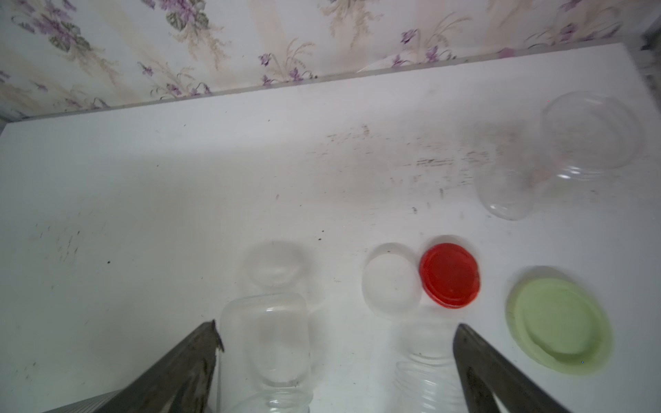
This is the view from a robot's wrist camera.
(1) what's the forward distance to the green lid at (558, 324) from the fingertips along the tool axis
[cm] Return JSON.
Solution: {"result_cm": 9.5}
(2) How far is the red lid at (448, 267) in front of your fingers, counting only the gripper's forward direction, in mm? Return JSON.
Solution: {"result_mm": 138}
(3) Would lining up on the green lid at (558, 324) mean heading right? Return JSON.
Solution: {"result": true}
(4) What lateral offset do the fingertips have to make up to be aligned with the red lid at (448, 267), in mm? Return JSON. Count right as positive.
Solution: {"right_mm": 126}
